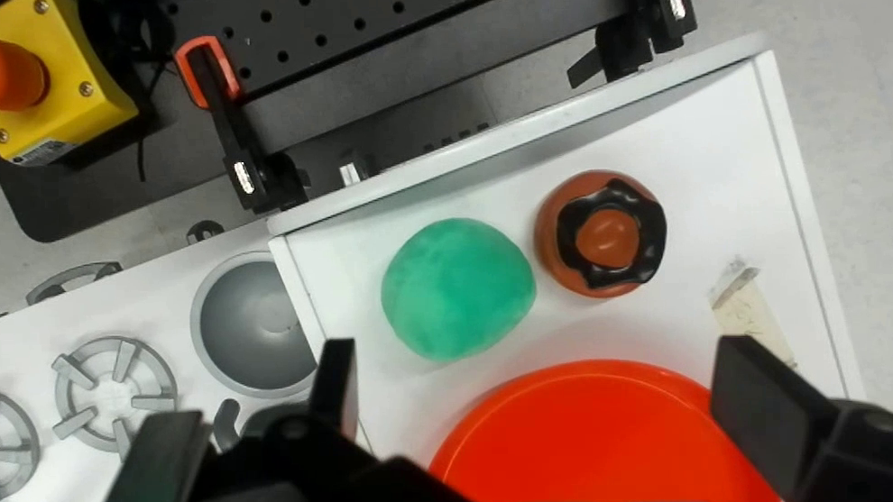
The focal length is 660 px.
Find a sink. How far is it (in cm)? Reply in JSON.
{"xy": [247, 327], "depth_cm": 75.6}
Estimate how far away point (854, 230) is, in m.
1.164
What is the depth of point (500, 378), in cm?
34.0
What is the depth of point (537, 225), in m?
0.316
